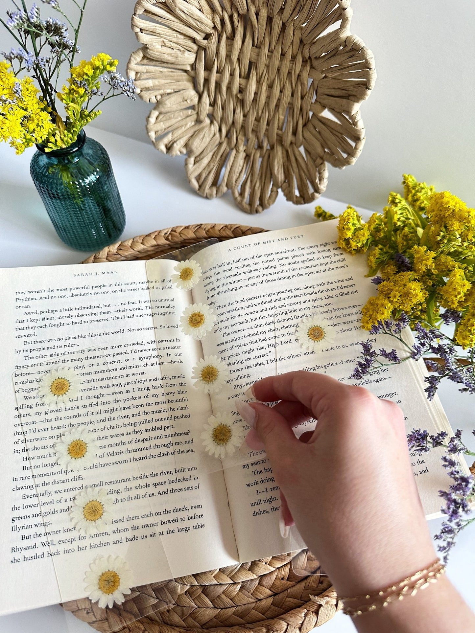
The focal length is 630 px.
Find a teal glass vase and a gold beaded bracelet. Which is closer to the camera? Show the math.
Teal glass vase: pixel (79, 193), depth ≈ 46.7 cm
Gold beaded bracelet: pixel (394, 590), depth ≈ 32.2 cm
Comparison: 32.2 < 46.7
Answer: gold beaded bracelet
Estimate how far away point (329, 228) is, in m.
0.484
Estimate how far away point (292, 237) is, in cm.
48.1
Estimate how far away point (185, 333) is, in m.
0.451
